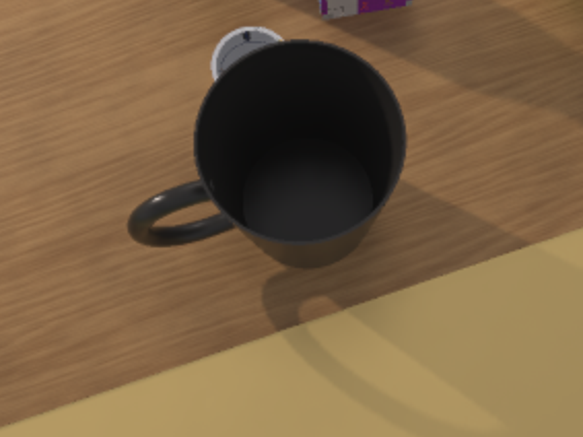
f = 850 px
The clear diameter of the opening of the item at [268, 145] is 81 millimetres.
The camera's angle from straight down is 13 degrees.
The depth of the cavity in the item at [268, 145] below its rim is 98 millimetres.
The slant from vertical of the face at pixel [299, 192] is 90 degrees.
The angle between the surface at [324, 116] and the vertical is 5 degrees.
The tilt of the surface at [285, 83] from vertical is 4 degrees.
